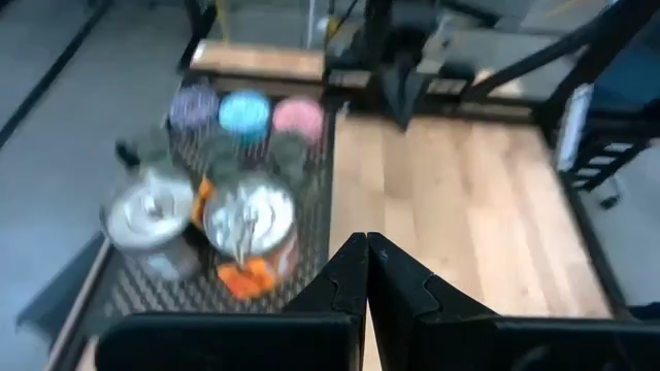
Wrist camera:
Operator: Check whether the distance from the camera to the holders at (x=248, y=215) exceeds 60 cm.
Robot: No
Operator: Compared with the surface at (x=182, y=108), is the surface at (x=525, y=47) closer to the camera?
Robot: No
Operator: How far is the holders at (x=248, y=215) away from the surface at (x=219, y=109), in cm? Number only.
Robot: 19.9
Operator: Find the distance between the surface at (x=219, y=109) and the camera. Use cm. Number only.
Robot: 41.9
Operator: Need depth of the surface at (x=284, y=37) from the camera. Use cm. Number only.
Robot: 229.2
Operator: Is the surface at (x=483, y=209) further away from the camera than the surface at (x=134, y=250)?
Robot: Yes
Operator: Tell me how far into the scene the surface at (x=504, y=156) sits, measured from the camera. Use cm. Number only.
Robot: 64.3
